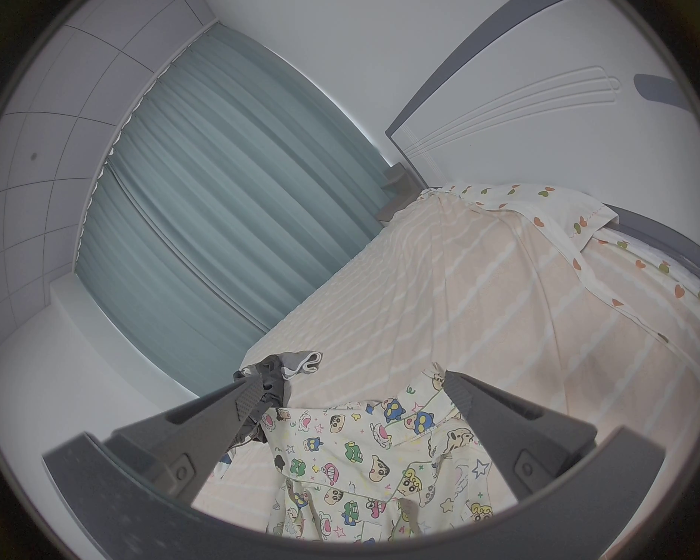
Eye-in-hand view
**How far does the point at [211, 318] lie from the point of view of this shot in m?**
1.57 metres

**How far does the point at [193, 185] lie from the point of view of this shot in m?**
1.18 metres

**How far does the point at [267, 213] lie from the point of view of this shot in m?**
1.36 metres

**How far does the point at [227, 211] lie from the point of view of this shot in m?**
1.30 metres

